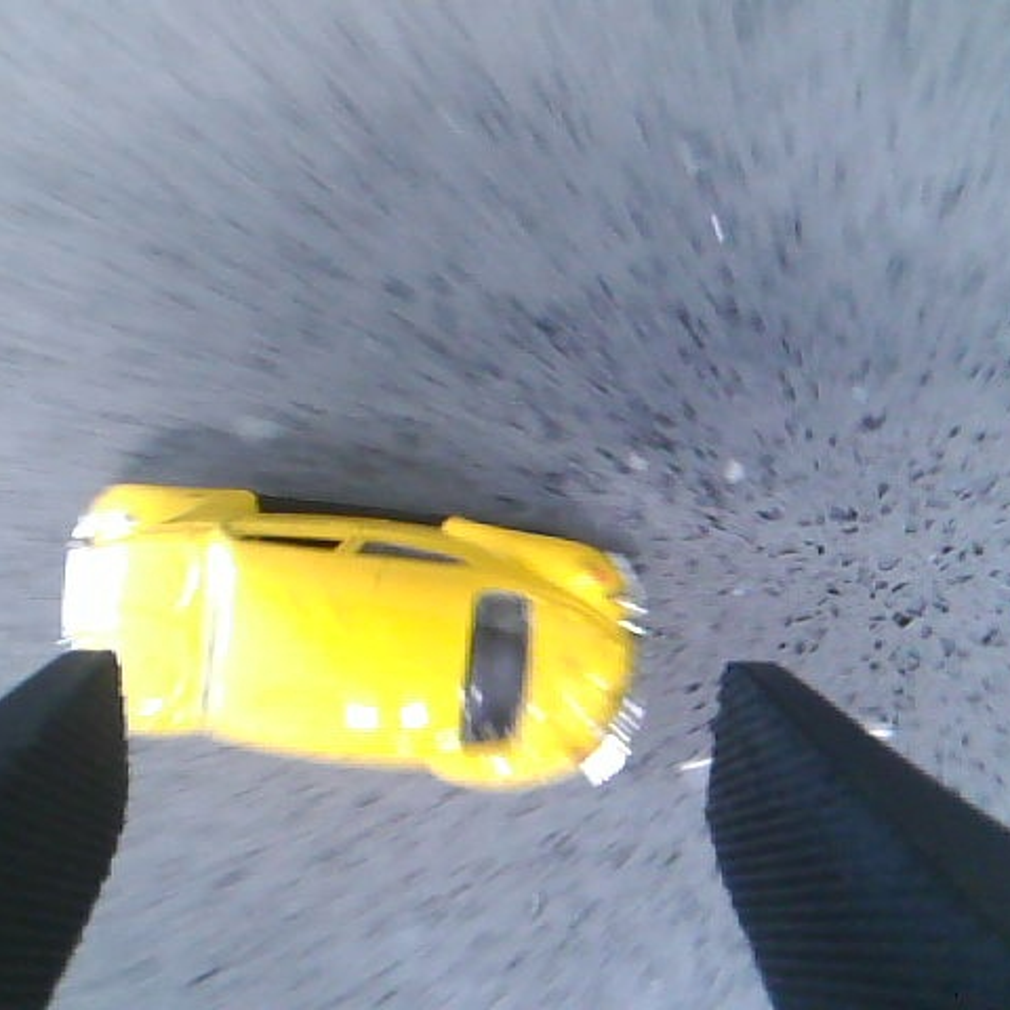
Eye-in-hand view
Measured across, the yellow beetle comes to 4.3 centimeters.
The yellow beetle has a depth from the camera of 16.9 centimeters.
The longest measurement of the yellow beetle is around 10.0 centimeters.
